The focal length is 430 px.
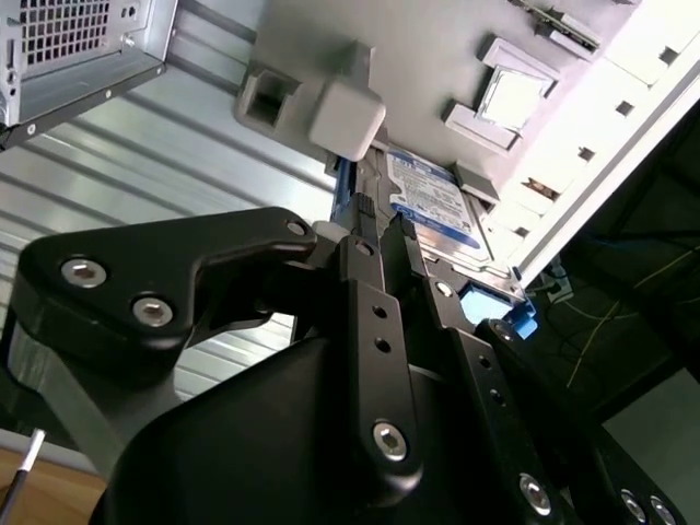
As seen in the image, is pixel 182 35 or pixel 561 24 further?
pixel 182 35

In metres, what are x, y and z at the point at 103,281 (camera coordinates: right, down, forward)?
(-0.040, 0.003, 0.069)

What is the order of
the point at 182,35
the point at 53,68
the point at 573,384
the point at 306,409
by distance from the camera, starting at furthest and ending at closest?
1. the point at 573,384
2. the point at 182,35
3. the point at 53,68
4. the point at 306,409

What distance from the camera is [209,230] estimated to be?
0.093 meters

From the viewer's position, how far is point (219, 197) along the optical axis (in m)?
0.371

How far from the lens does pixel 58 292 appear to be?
64 millimetres

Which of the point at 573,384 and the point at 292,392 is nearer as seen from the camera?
the point at 292,392

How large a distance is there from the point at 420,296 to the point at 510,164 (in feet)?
0.847

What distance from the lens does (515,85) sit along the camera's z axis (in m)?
0.295

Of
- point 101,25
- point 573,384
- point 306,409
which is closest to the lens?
point 306,409

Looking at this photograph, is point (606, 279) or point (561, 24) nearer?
point (561, 24)

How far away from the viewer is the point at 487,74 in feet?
0.994

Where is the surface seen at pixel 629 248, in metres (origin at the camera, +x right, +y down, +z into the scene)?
(0.840, -0.035, 1.282)

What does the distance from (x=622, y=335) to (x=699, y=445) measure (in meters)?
0.410

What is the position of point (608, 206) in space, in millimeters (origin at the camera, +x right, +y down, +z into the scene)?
(722, -151, 1191)

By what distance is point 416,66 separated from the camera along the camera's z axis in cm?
30.2

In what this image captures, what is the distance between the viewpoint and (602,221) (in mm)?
1217

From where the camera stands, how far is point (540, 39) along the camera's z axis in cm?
28.9

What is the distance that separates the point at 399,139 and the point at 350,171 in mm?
84

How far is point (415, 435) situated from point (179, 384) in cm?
50.2

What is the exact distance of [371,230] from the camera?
0.438 ft

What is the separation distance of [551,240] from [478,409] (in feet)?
1.131

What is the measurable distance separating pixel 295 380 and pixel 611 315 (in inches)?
64.20
